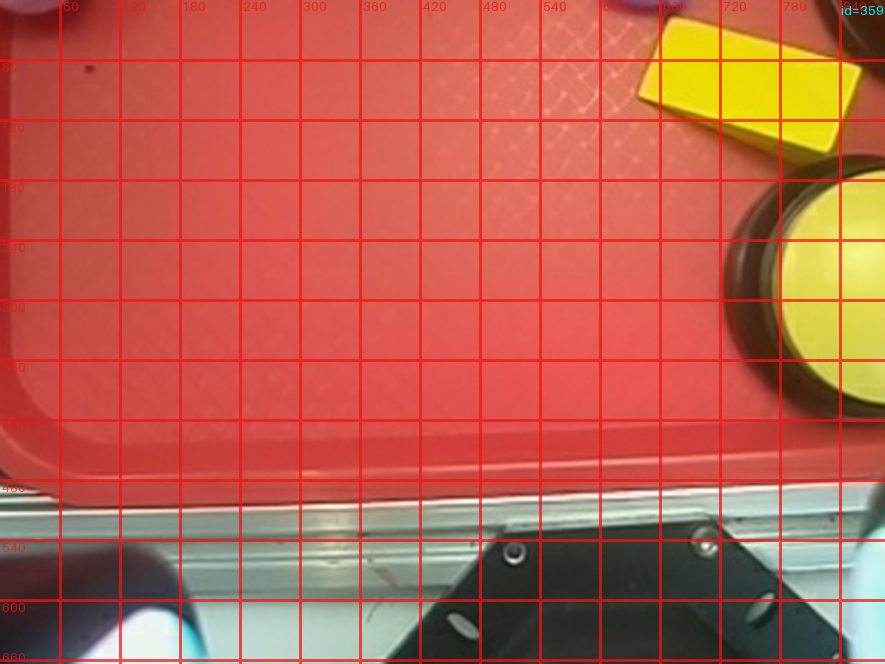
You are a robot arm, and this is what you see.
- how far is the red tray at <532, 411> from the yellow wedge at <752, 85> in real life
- It comes to 12.7 centimeters.
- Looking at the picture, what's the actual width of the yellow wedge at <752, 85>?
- My estimate is 3.3 centimeters.
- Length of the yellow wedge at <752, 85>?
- 6.6 centimeters, roughly.
